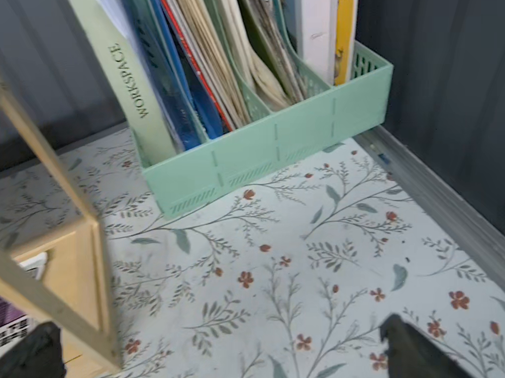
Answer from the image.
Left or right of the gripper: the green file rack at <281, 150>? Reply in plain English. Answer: right
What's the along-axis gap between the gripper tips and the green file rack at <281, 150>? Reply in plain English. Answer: I'd say 13.1 inches.
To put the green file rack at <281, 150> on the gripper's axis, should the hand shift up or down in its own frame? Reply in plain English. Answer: It's down in the gripper's frame.
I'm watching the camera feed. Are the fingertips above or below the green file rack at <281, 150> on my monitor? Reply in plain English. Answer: The fingertips appear below the green file rack at <281, 150> in the image.
